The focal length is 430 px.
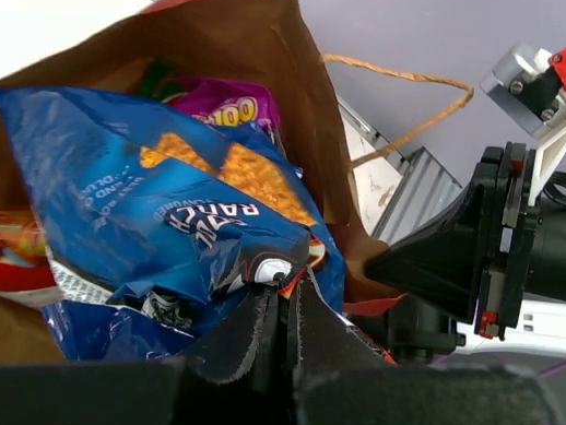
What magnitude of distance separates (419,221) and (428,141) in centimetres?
13.2

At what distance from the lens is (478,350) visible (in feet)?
1.336

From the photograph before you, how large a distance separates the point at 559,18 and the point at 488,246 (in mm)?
363

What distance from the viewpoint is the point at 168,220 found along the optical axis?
0.155m

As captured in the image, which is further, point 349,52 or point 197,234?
point 349,52

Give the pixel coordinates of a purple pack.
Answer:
[220, 105]

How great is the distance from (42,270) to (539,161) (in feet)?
0.872

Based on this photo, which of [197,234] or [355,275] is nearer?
[197,234]

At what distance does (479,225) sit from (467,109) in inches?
16.42

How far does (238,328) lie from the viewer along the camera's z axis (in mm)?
91

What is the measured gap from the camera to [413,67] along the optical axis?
0.571 metres

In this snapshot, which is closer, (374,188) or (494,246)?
(494,246)

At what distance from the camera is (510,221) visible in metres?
0.203

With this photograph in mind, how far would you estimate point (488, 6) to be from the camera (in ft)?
1.517

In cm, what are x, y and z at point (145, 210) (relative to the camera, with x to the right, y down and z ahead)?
(-5.0, -0.1, 15.9)

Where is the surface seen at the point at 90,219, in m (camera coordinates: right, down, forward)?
(-0.073, 0.002, 0.167)

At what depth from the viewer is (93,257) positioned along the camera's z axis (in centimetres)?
16.7

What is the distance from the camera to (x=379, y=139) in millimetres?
674
